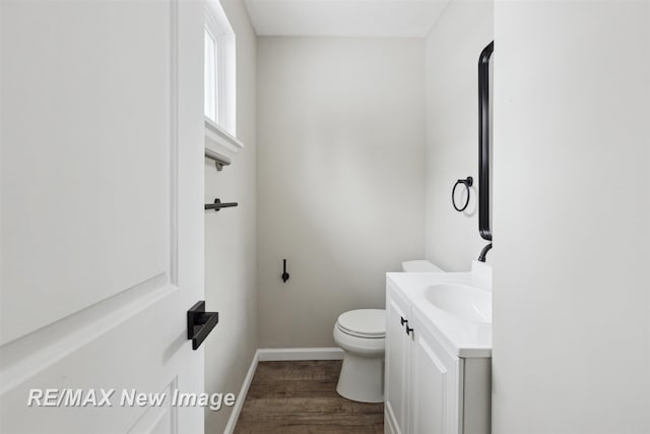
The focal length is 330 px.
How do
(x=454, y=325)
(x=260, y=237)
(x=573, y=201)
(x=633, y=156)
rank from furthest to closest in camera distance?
1. (x=260, y=237)
2. (x=454, y=325)
3. (x=573, y=201)
4. (x=633, y=156)

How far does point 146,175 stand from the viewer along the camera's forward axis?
524 mm

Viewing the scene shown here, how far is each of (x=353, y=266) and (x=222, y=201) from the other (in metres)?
1.30

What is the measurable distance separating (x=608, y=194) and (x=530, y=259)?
241 mm

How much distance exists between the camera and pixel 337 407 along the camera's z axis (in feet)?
6.55

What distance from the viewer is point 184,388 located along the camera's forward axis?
67 cm

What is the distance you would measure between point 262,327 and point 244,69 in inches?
73.9

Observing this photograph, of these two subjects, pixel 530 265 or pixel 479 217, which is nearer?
pixel 530 265

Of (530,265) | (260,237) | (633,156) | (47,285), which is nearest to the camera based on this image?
(47,285)

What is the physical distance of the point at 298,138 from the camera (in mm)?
2566

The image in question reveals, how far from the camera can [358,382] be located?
2.06m

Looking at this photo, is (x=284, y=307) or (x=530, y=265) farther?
(x=284, y=307)

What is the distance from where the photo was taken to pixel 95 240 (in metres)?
0.41

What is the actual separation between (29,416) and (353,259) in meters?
2.36

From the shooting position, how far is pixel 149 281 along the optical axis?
21.4 inches

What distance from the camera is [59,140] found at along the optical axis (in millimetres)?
355

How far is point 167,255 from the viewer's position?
0.60m

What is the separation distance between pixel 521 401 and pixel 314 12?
2386mm

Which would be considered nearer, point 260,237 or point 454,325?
point 454,325

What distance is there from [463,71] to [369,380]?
6.28 ft

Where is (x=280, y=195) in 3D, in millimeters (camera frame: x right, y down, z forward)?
(-342, -165, 2576)

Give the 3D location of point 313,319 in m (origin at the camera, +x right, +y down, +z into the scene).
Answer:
(-0.09, 0.81, 2.63)

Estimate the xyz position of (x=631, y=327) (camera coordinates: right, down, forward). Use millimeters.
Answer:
(460, 166, 500)
